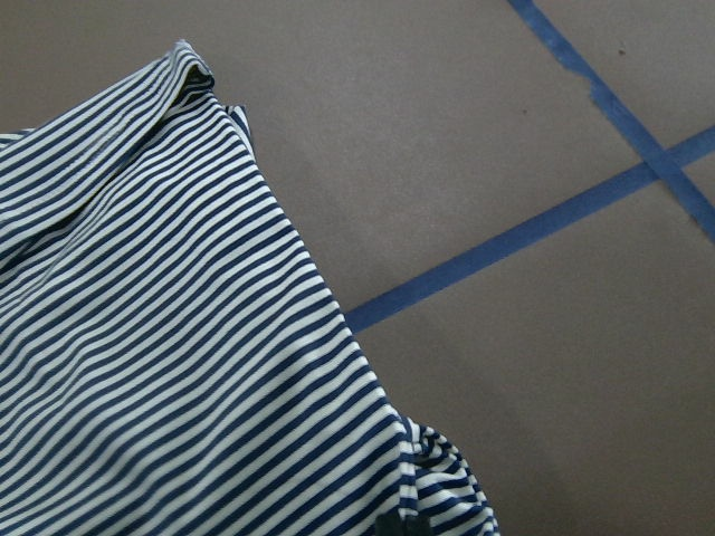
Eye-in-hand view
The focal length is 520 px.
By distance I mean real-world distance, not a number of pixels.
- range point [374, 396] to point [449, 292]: 2 inches.
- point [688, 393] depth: 7 inches.
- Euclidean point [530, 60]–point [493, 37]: 1 inch.
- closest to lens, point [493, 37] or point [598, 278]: Point [598, 278].
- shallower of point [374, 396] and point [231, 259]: Point [374, 396].
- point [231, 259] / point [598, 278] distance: 6 inches.
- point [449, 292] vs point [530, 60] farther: Point [530, 60].
